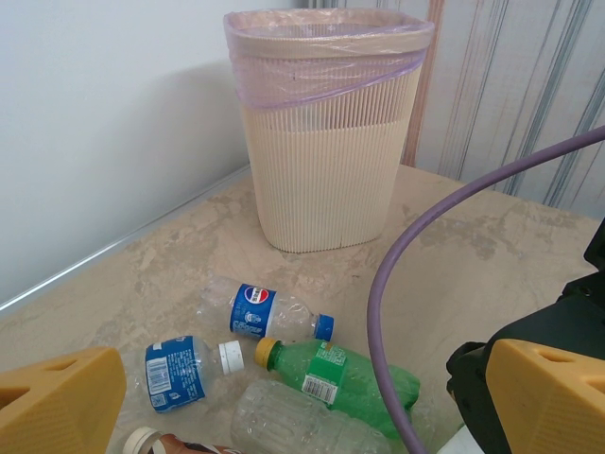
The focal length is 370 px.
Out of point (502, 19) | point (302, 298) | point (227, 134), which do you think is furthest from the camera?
point (227, 134)

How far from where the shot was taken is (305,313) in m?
0.41

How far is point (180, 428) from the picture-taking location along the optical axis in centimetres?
35.2

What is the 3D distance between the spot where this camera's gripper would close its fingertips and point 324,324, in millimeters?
331

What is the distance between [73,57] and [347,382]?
1.834 ft

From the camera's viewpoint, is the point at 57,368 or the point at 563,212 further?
the point at 563,212

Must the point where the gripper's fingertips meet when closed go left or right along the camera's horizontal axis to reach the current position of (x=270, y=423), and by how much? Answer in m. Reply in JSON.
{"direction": "left", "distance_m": 0.024}

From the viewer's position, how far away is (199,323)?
0.46 metres

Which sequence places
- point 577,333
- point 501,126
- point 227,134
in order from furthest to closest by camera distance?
point 227,134
point 501,126
point 577,333

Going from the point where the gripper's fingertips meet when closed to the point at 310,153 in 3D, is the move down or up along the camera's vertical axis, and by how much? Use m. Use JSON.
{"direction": "up", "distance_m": 0.122}

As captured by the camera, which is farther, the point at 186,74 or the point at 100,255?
the point at 186,74

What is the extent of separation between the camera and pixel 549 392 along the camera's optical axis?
0.07m

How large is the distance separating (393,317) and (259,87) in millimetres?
320

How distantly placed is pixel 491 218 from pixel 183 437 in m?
0.57

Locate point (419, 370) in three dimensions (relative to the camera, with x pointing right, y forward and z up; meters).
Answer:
(0.132, 0.401, -0.159)

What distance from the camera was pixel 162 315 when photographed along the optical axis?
46.7 centimetres

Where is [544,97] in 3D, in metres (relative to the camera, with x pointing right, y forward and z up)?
(0.436, 0.647, 0.225)

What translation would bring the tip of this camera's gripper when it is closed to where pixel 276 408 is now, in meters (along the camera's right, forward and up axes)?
(-0.020, 0.217, -0.121)

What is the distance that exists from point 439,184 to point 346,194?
30.9 centimetres

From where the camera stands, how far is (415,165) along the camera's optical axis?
857 millimetres

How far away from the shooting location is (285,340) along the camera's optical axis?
401mm

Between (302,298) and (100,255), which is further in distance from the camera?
(100,255)

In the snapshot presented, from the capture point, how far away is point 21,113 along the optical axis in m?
0.49

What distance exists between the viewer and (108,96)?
57.6cm

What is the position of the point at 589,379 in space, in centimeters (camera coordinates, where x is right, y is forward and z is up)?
(5.4, 6.8, -2.9)

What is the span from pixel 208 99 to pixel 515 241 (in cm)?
61.2

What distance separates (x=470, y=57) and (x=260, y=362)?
0.66 metres
